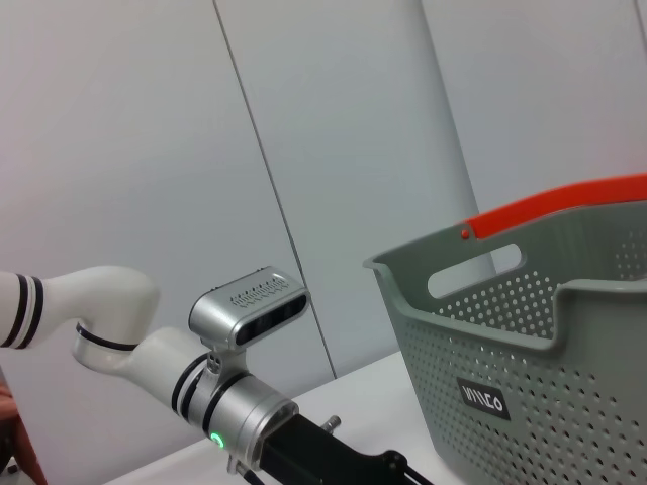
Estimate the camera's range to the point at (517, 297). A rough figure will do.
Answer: 630 millimetres
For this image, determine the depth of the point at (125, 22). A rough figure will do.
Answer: 770 millimetres
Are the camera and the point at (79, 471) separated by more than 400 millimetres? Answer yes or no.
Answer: Yes
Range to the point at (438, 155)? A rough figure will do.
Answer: 933 millimetres
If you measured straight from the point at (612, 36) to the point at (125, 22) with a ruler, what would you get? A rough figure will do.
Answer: 561 millimetres
